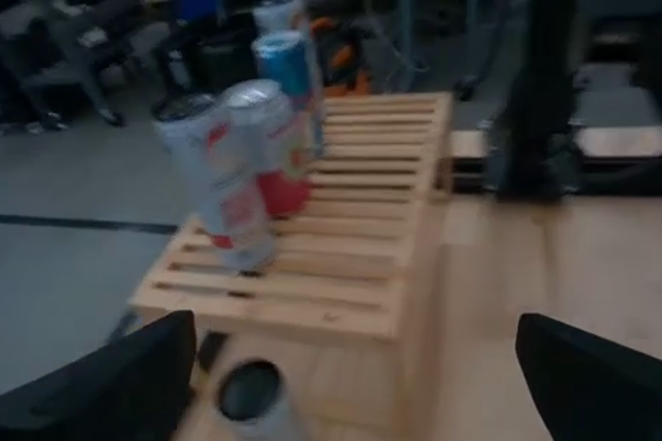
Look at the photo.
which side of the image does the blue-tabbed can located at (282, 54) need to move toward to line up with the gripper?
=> right
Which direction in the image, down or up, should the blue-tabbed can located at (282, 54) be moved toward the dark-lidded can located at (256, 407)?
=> down
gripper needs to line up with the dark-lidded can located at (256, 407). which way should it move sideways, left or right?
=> left
